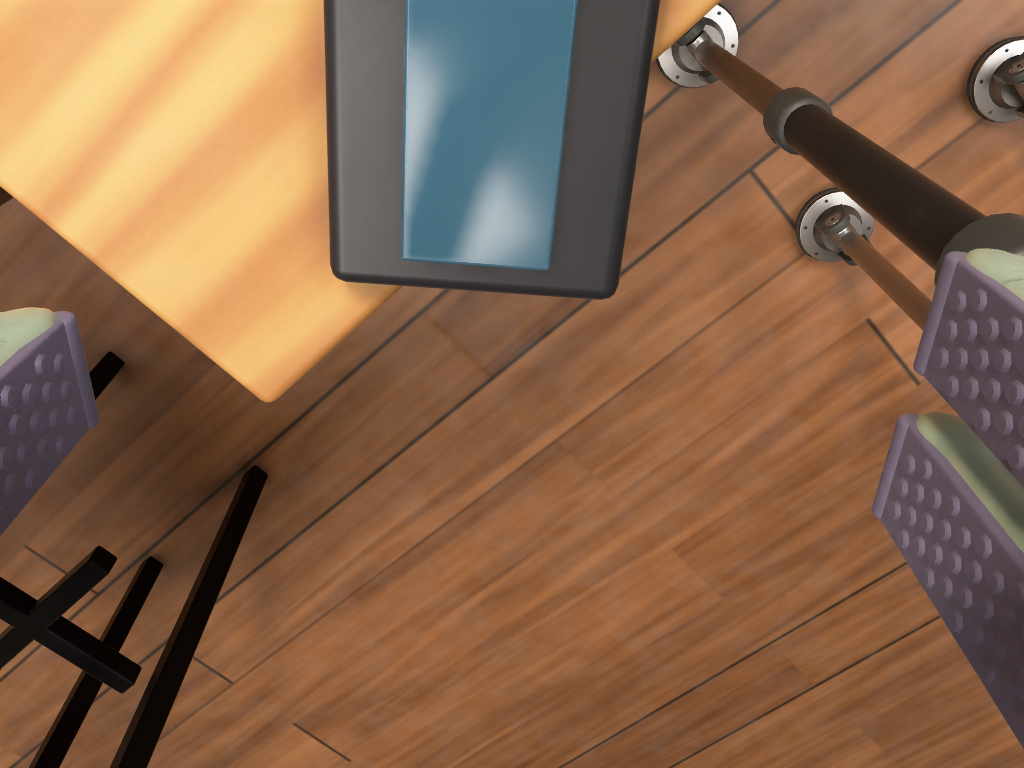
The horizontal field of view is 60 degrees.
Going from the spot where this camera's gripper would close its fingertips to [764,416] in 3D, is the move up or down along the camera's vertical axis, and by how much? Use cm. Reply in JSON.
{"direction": "down", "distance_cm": 4.8}

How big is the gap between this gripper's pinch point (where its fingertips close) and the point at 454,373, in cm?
112.0

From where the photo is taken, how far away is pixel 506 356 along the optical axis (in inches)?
48.59

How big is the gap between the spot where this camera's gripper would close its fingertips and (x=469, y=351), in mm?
1102

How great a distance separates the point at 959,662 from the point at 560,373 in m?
0.91

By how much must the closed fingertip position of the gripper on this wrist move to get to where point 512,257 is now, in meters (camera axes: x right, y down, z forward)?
(0.002, -0.041, 0.161)

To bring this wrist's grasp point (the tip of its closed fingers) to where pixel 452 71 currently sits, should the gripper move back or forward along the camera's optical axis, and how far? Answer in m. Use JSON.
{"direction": "forward", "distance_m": 0.132}

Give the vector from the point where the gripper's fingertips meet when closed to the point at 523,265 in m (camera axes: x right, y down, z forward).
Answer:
(0.006, -0.038, 0.162)

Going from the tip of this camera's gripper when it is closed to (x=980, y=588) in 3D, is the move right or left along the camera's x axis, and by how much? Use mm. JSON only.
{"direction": "right", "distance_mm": 61}

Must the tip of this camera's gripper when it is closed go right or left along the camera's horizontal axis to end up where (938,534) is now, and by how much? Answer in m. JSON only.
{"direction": "right", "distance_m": 0.060}

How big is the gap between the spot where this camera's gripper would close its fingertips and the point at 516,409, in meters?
1.15

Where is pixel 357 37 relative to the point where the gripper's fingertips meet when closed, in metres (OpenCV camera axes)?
(-0.044, -0.102, 0.130)

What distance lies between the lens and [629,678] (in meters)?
1.54

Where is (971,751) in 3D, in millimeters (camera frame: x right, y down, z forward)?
(857, 686, 1640)

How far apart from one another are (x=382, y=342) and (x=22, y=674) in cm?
93.6

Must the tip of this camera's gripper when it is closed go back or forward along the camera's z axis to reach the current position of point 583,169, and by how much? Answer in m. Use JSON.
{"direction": "forward", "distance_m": 0.150}

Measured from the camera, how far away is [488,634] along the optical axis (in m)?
1.49

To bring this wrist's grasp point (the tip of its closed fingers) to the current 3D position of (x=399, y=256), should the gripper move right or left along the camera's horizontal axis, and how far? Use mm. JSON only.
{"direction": "left", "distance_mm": 36}

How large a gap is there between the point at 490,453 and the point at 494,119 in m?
1.06

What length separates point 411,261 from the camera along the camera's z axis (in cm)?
29.5
